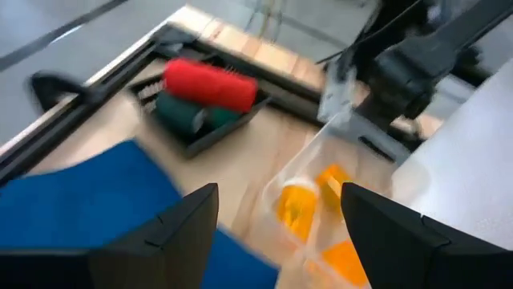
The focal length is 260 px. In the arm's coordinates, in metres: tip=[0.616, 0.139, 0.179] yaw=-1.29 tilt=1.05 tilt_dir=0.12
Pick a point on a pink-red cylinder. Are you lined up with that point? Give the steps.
Pink-red cylinder: pixel (210, 84)
Spot straight below the gripper: (230, 266)
Offset right in the picture: about -0.041 m
Offset up in the picture: about 0.190 m
Picture right, in the arm's axes = (cos(yaw), sin(yaw)) = (cos(-1.29), sin(-1.29)) = (0.277, -0.961)
Picture up, in the arm's axes = (-sin(yaw), cos(yaw)) = (0.961, 0.277)
Move = offset right * picture right + offset up * picture up = -0.041 * (0.277, -0.961) + 0.190 * (0.961, 0.277) = (0.171, 0.092) m
New position = tip + move = (0.616, 0.139) + (0.171, 0.092) = (0.787, 0.231) m
Distance to move = sqrt(0.171^2 + 0.092^2) = 0.194 m
Lined up (within 0.02 m)? 0.194 >= 0.02, so no
